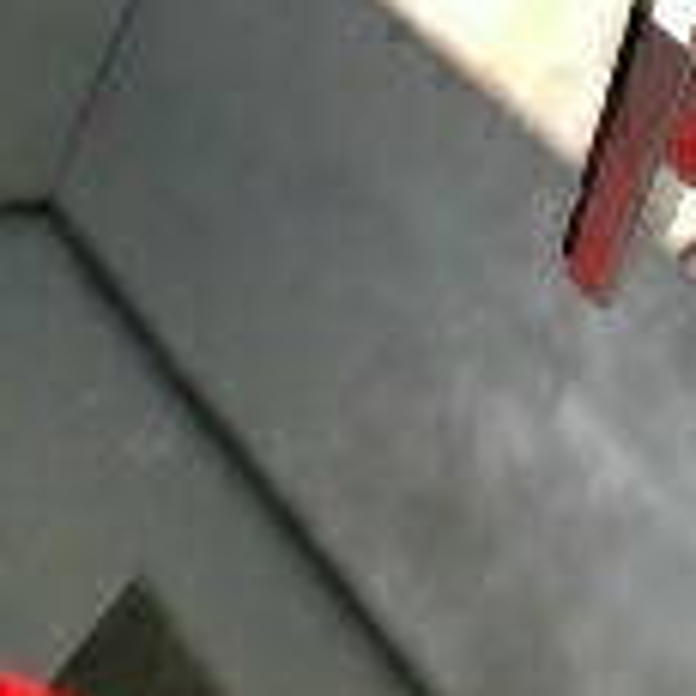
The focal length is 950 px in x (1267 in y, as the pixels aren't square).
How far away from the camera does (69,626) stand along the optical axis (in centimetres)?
32.6

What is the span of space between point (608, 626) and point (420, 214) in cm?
17.0

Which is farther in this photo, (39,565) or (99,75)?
(99,75)

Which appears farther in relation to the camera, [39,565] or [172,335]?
[172,335]

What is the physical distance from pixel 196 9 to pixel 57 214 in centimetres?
12.3

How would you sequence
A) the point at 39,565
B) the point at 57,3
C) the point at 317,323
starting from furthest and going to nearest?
the point at 57,3
the point at 317,323
the point at 39,565

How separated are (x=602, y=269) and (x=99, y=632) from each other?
0.216m

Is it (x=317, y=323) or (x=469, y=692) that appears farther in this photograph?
(x=317, y=323)

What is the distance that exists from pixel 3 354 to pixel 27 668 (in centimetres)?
12.9

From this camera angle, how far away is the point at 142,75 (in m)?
0.520

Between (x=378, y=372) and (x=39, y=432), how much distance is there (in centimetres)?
15.2

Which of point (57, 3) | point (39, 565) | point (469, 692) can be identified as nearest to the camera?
point (39, 565)

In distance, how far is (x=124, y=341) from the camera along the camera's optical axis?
0.460 metres

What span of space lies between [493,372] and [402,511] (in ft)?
0.217

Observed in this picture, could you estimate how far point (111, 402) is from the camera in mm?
422

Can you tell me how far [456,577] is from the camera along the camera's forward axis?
40.7 centimetres

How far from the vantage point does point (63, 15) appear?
498mm

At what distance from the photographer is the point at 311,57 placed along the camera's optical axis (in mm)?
518

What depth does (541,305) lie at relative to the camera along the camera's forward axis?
17.87 inches

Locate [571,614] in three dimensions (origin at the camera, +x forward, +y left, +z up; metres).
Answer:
(0.400, -0.091, -0.080)

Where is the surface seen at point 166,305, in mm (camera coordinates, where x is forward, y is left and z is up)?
(464, 89, 16)

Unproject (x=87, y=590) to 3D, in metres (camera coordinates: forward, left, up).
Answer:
(0.342, 0.092, -0.063)

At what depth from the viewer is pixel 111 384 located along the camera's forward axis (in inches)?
17.00
